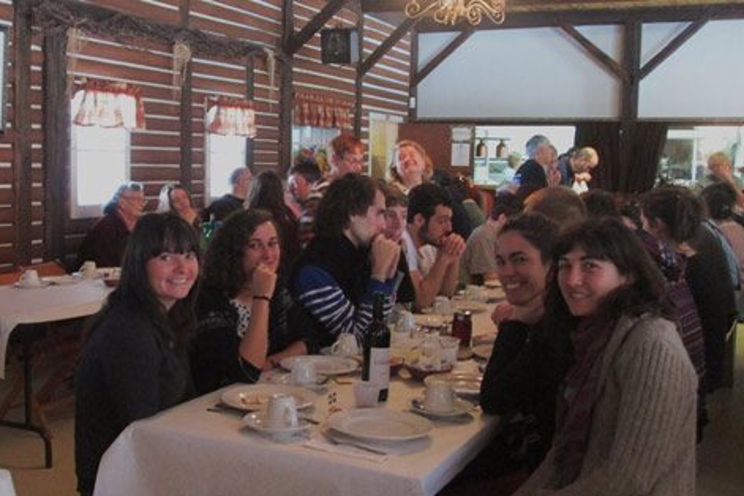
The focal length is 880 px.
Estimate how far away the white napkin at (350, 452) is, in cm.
217.2
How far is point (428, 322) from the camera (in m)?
4.037
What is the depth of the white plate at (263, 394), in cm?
263.7
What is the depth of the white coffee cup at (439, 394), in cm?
253.9
